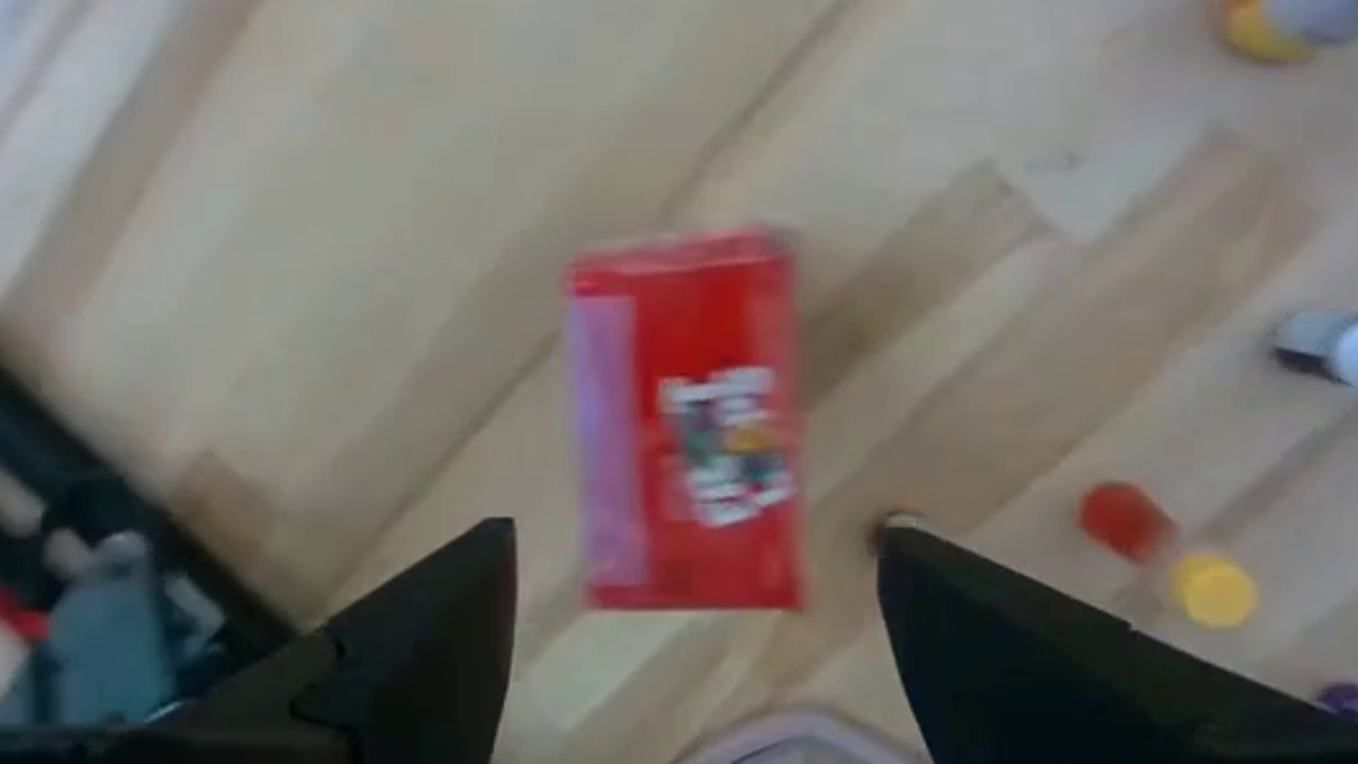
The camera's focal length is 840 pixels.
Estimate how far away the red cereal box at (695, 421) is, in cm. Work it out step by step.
True size ≈ 3.8 cm
Edges: (577, 425), (796, 418)
Size in pixels = √((796 - 577)² + (425 - 418)²) = 219 px
Depth = focal length × true size / size in pixels = 840 × 3.8 / 219 = 14.6 cm
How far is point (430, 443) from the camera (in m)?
0.287
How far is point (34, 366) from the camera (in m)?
0.308
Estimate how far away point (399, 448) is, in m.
0.290
